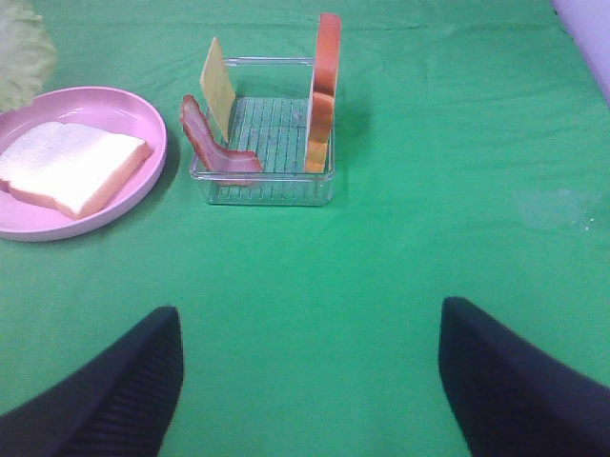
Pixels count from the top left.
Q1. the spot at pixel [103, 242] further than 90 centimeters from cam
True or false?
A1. False

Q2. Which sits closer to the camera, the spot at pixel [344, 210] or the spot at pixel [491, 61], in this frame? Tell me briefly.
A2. The spot at pixel [344, 210].

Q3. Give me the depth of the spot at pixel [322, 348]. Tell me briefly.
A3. I'd say 37.4 centimeters.

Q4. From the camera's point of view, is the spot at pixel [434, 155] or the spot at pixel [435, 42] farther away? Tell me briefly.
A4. The spot at pixel [435, 42], I'd say.

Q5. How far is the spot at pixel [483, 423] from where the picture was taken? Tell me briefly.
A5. I'd say 9.7 centimeters.

